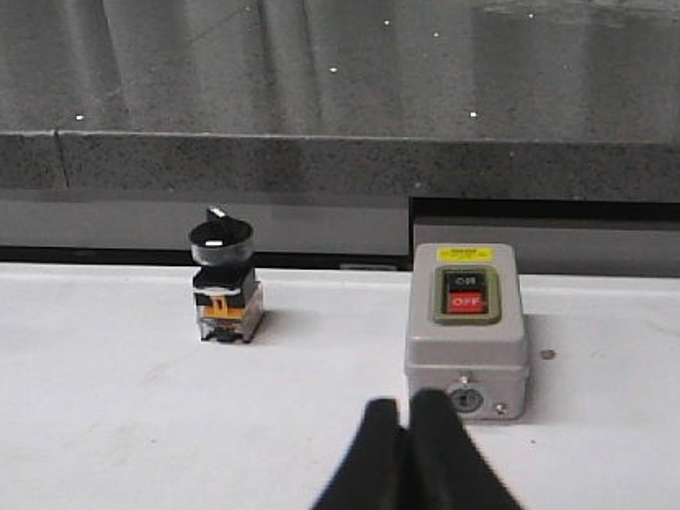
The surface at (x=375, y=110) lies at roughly 54 centimetres from the camera.
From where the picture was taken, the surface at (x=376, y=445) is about 10 centimetres away.
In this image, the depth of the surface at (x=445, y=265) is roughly 43 centimetres.
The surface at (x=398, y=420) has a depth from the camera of 10 centimetres.
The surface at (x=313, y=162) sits 50 centimetres from the camera.
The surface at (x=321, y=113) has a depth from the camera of 54 centimetres.
